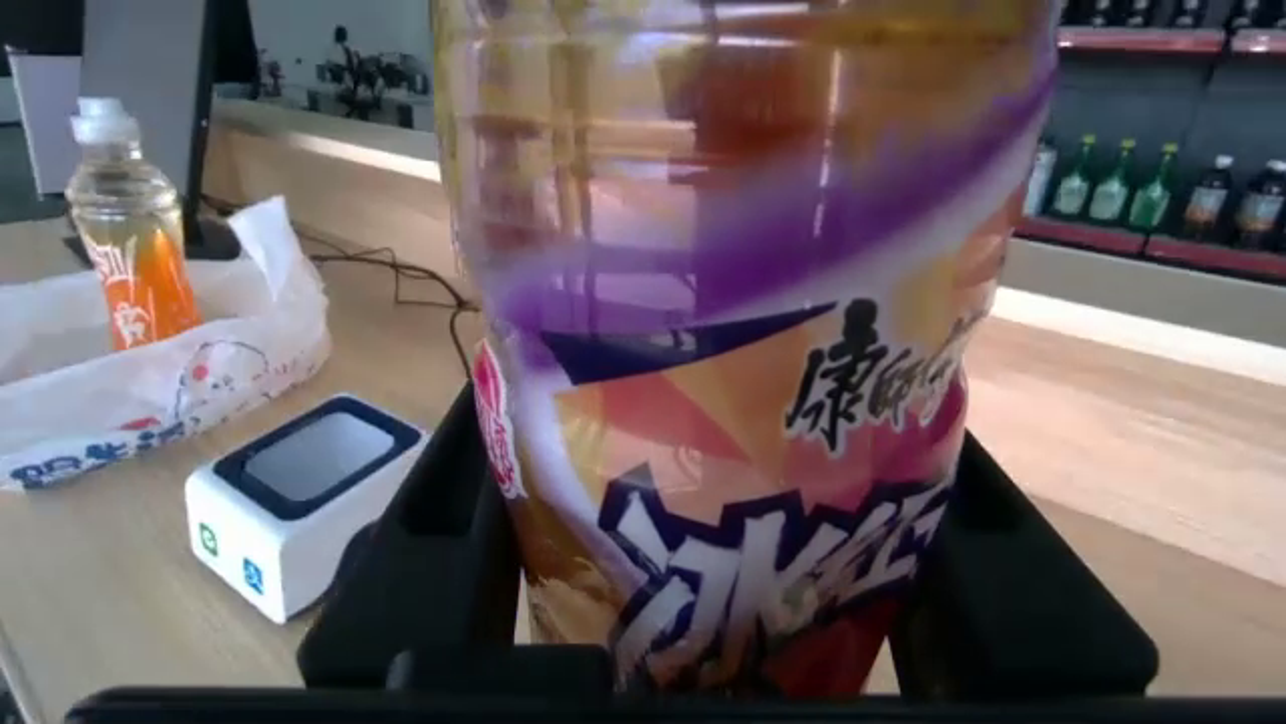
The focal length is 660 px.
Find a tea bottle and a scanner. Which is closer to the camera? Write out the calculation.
Tea bottle: pixel (742, 344), depth ≈ 6.0 cm
Scanner: pixel (314, 499), depth ≈ 33.5 cm
Comparison: 6.0 < 33.5
Answer: tea bottle
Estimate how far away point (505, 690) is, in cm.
5.8
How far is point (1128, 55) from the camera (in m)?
1.55
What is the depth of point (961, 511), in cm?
8.6
